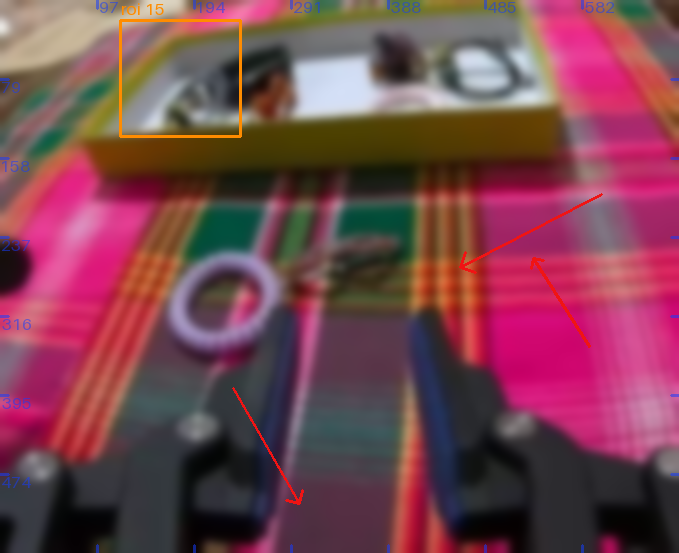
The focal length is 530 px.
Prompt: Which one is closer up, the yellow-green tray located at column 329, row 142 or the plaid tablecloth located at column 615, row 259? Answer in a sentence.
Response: Depth-wise, of the yellow-green tray located at column 329, row 142 and the plaid tablecloth located at column 615, row 259, the nearer is the plaid tablecloth.

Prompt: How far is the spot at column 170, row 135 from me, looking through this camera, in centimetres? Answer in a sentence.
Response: Looking through the camera, the spot at column 170, row 135 is about 28.1 cm away.

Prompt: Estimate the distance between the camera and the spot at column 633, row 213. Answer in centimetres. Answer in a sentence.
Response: The photo places the spot at column 633, row 213 at a depth of 22.3 cm.

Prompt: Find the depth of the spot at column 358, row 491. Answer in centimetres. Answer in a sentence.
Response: The spot at column 358, row 491 is at a depth of 16.6 cm.

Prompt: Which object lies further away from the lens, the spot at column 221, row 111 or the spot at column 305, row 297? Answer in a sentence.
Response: Of the two, the spot at column 221, row 111 and the spot at column 305, row 297, the farther is the spot at column 221, row 111.

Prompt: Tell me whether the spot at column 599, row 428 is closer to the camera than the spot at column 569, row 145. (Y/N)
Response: Y

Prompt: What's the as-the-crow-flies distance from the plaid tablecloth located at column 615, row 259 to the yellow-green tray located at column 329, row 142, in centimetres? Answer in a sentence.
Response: The distance of the plaid tablecloth located at column 615, row 259 from the yellow-green tray located at column 329, row 142 is about 15.3 cm.

